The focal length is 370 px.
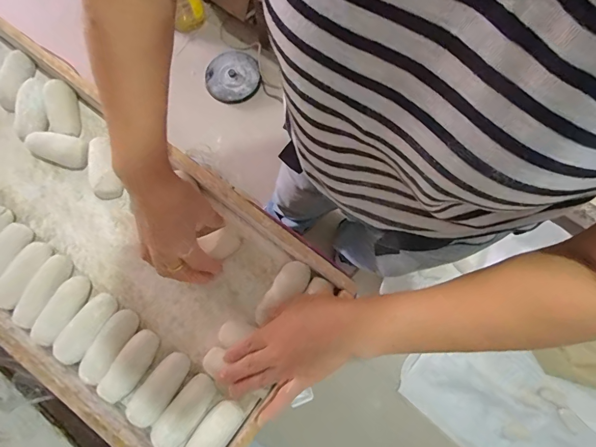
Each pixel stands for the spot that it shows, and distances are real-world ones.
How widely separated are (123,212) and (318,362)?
332mm

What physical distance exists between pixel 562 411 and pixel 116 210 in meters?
1.355

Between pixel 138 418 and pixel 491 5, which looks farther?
pixel 138 418

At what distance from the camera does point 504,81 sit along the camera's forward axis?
18.2 cm

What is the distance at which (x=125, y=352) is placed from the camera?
1.423 ft

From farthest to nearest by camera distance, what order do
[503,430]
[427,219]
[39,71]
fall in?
1. [503,430]
2. [39,71]
3. [427,219]

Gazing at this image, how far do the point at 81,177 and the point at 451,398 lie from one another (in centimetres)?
115.8

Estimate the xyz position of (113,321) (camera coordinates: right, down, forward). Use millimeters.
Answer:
(-224, 119, 448)

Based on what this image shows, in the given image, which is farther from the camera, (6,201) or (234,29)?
(234,29)

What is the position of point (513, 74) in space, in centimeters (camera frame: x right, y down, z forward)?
(10.4, -7.2, 17.8)

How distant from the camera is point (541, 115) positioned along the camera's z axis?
0.594 feet

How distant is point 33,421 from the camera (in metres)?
0.625

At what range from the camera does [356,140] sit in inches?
10.96

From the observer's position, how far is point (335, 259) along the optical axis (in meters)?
1.218

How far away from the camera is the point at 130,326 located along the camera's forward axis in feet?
1.485

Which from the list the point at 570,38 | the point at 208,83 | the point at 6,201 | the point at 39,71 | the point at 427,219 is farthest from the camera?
the point at 208,83

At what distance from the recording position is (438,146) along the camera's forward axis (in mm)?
221

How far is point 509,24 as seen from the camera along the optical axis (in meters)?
0.168

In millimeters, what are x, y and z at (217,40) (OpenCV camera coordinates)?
(-312, -705, 1422)

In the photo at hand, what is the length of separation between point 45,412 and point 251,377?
1.585 ft

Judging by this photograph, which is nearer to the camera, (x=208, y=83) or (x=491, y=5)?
(x=491, y=5)

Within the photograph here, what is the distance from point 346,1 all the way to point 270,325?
30.8 cm

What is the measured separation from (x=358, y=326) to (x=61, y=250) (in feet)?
1.319
